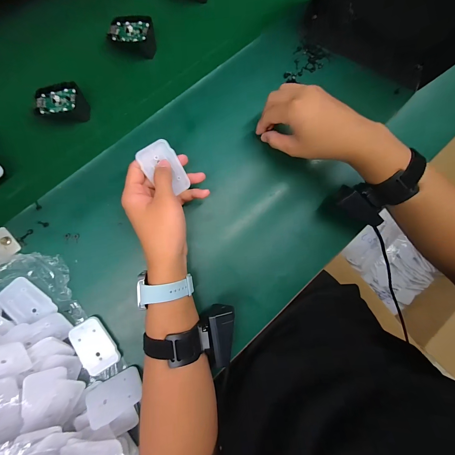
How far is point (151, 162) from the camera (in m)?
0.306
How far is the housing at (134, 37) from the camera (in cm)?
36.1
